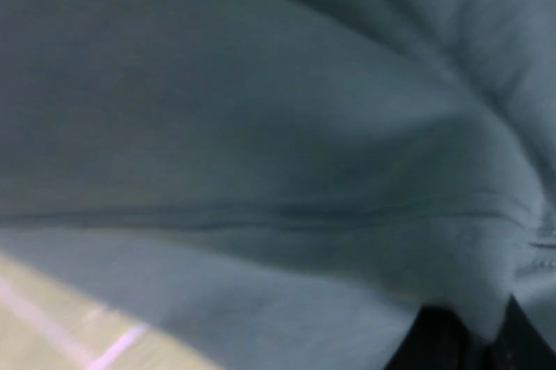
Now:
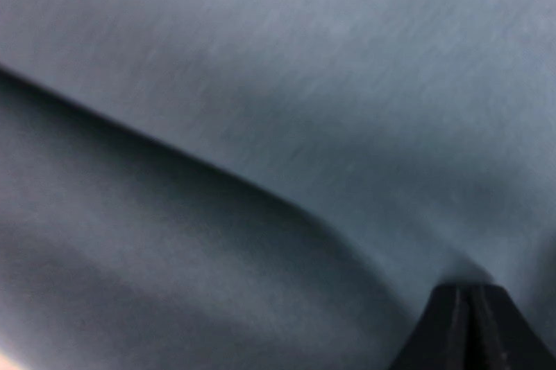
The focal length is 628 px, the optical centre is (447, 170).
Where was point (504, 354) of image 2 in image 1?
on the gripper
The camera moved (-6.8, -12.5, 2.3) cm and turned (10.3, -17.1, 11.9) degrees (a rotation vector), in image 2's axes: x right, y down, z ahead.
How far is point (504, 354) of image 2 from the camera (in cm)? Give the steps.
Same point in image 1: it moves with the camera, so can't triangulate
Depth ≈ 8.8 cm
